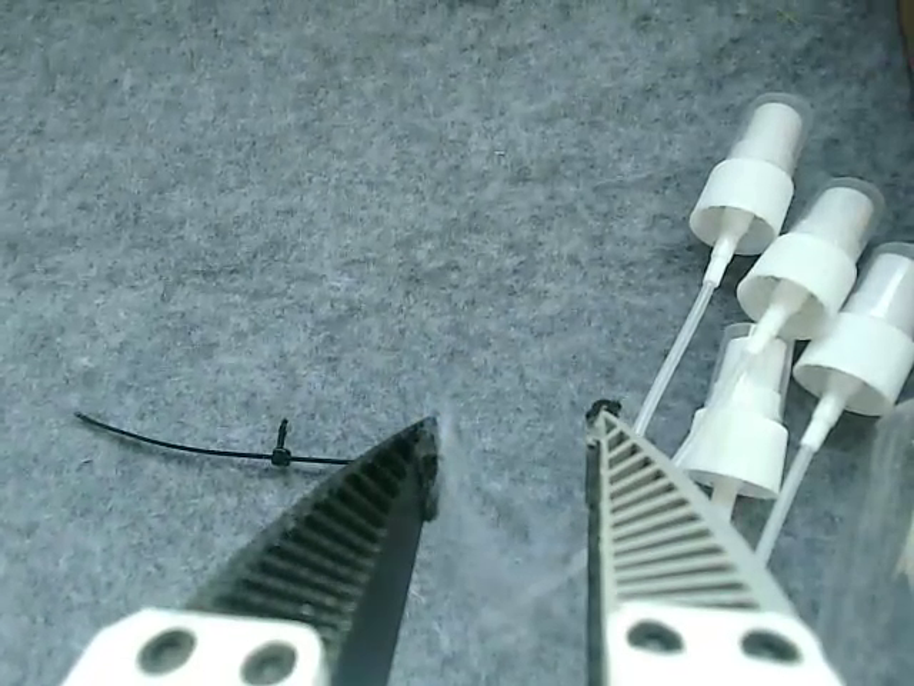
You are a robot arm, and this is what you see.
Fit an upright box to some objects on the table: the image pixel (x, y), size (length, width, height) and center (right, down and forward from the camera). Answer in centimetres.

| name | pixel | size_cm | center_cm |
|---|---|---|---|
| white spray pump | [801, 282] | [7.1, 2.2, 2.2] | [8.9, -1.6, 16.9] |
| white spray pump | [741, 207] | [11.1, 2.1, 2.1] | [7.3, -2.7, 17.6] |

